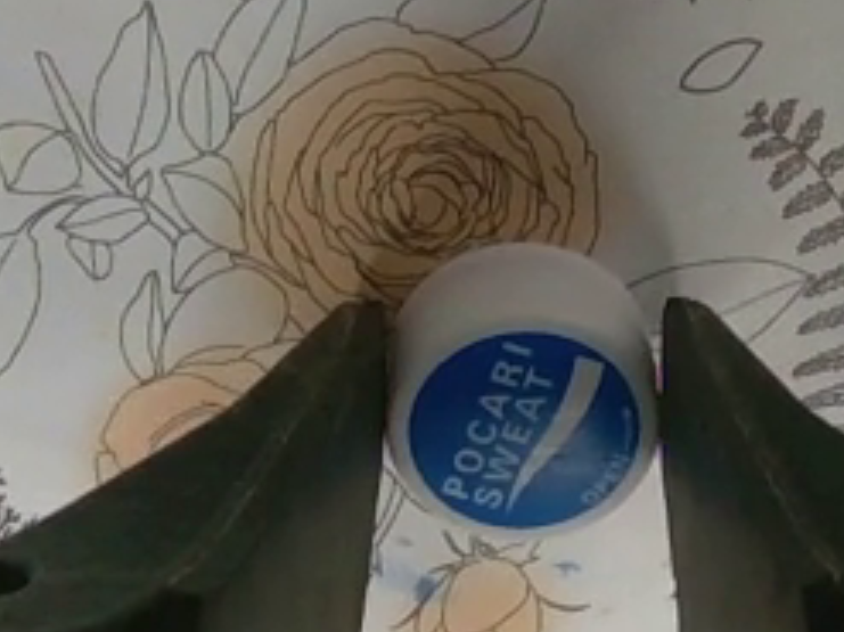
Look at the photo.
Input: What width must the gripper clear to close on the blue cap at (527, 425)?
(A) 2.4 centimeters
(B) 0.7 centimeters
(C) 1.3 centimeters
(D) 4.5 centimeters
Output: (A)
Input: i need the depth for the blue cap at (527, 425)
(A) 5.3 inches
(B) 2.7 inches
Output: (A)
